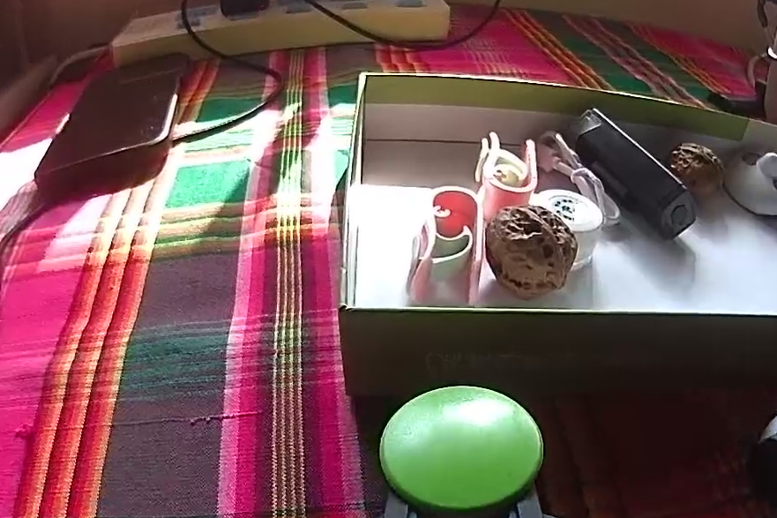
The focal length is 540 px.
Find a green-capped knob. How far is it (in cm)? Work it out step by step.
Position in the image: (460, 449)
Edges: (380, 449), (542, 449)
Span in pixels = 542 − 380 = 162 px
True span ≈ 3.3 cm
Distance = focal length × true span / span in pixels = 540 × 3.3 / 162 = 11.0 cm
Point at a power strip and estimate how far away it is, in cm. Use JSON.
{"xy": [412, 15], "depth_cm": 34.4}
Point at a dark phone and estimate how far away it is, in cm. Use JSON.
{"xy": [113, 138], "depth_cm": 21.7}
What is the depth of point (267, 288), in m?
0.180
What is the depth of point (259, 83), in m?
0.296
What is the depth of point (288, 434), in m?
0.143
